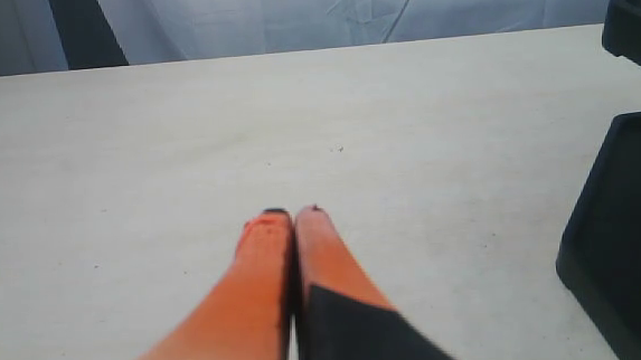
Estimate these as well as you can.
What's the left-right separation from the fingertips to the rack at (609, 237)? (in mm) Right: 197 mm.
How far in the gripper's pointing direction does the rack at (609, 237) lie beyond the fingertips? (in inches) About 7.5 in.
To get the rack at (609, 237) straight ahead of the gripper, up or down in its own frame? Down.
